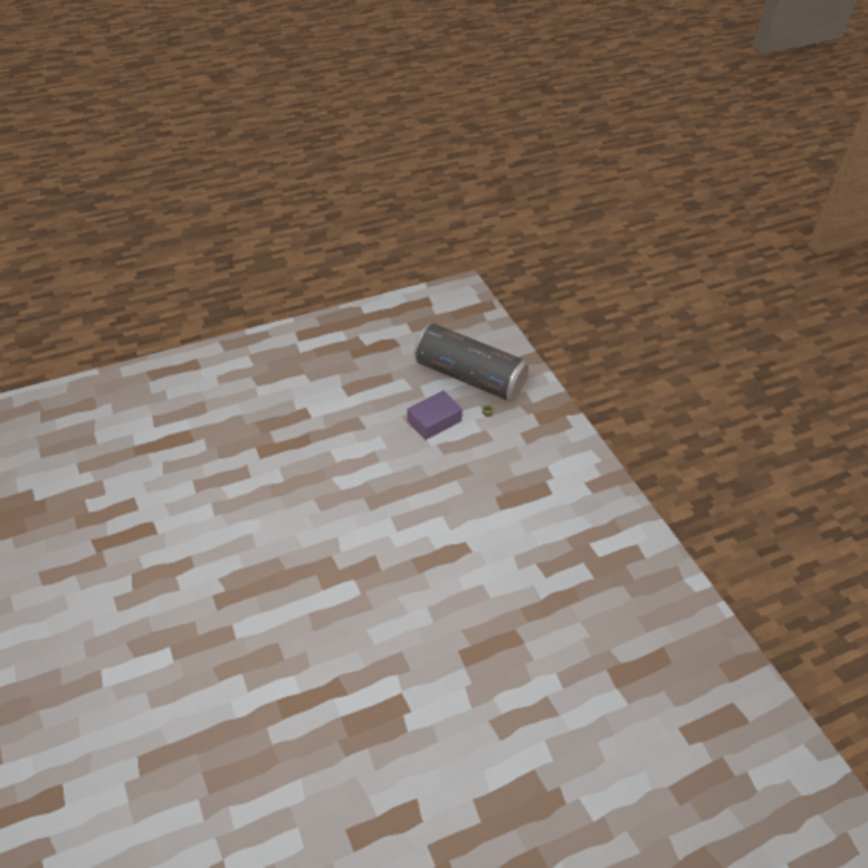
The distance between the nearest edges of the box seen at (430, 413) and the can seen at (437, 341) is 3 centimeters.
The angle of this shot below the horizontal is 48°.
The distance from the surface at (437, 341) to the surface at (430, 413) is 10 centimeters.
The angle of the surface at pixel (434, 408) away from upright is 90°.
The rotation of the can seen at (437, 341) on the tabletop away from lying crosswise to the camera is 30°.
